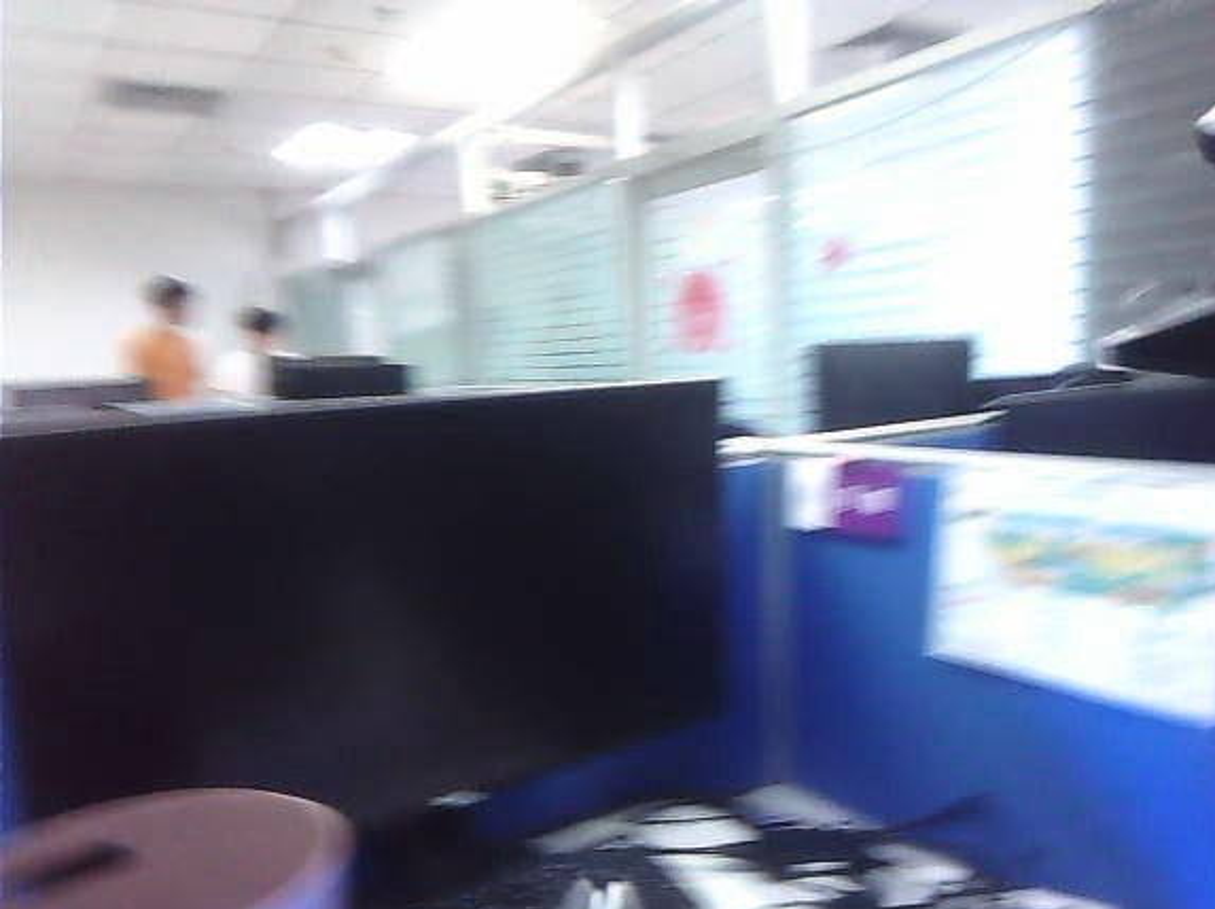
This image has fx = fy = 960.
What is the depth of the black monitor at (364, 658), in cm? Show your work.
True size ≈ 35.0 cm
Opposite edges: (349, 405), (375, 824)
Apparent size = √((375 − 349)² + (824 − 405)²) = 420 px
Distance from the camera = focal length × true size / apparent size = 960 × 35.0 / 420 = 80.0 cm
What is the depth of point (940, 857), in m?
1.053
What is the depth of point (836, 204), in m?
2.678
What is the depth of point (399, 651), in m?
0.801
